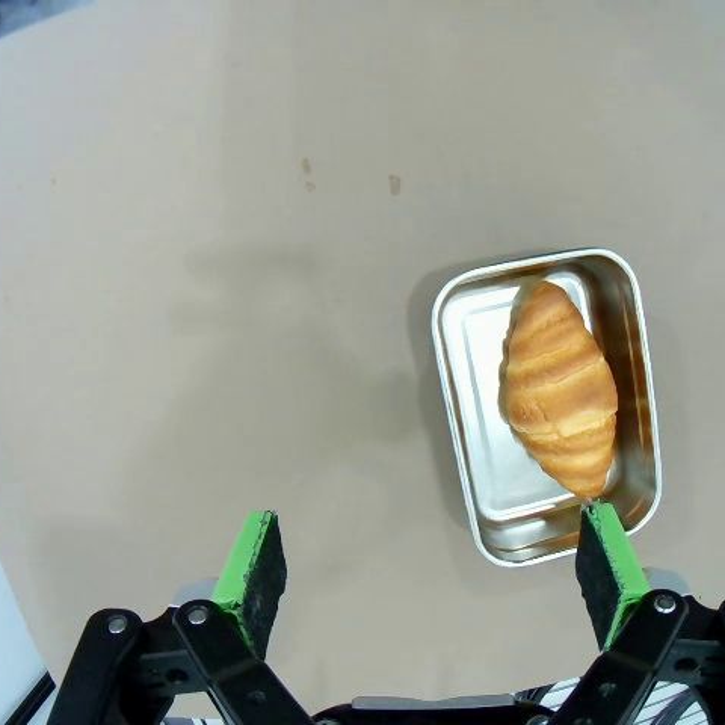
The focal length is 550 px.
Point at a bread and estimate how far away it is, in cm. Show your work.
Position in the image: (561, 391)
Endpoints: (552, 476), (569, 299)
Apparent size = sqrt((569 - 552)**2 + (476 - 299)**2) = 178 px
Physical size ~ 11.3 cm
Depth = focal length * physical size / apparent size = 550 * 11.3 / 178 = 34.9 cm
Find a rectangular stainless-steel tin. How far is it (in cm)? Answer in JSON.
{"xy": [524, 517], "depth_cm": 37.7}
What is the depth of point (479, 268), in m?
0.350
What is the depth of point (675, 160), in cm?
35.0
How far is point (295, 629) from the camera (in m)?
0.379
